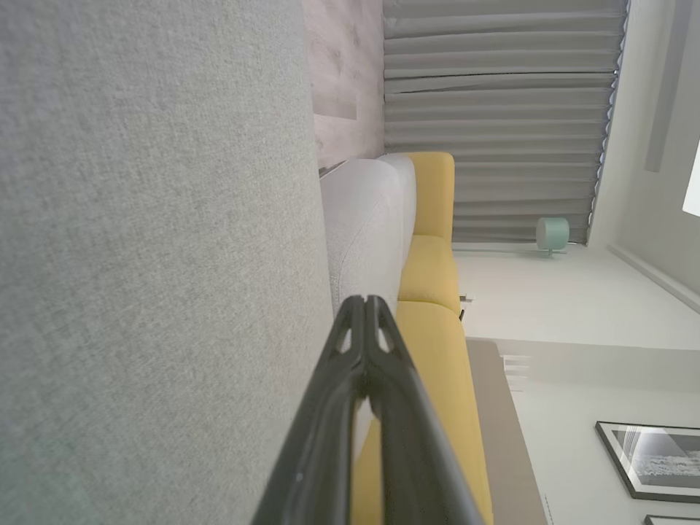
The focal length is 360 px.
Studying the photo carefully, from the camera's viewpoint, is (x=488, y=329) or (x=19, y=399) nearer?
(x=19, y=399)

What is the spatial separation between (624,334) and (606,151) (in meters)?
2.016

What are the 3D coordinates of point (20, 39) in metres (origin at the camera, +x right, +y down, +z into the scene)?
(-0.090, -0.061, 0.097)

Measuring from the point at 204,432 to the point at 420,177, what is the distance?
9.282 ft

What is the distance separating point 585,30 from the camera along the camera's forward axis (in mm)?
2926

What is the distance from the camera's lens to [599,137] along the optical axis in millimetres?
3161

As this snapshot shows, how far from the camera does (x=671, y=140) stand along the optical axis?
268.0 centimetres

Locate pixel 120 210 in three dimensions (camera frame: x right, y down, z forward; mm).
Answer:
(-82, -19, 128)

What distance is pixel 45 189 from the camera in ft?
0.341

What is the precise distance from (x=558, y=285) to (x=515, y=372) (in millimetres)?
1004

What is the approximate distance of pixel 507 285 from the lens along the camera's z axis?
103.91 inches

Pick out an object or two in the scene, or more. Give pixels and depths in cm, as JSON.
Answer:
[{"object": "yellow sofa", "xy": [430, 278], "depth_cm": 200.0}]

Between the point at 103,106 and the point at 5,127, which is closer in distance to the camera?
the point at 5,127

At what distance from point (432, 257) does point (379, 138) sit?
53.86 inches

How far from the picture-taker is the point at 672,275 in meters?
2.555

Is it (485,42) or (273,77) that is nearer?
(273,77)

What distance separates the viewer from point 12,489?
94 mm

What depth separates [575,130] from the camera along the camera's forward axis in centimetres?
318.0
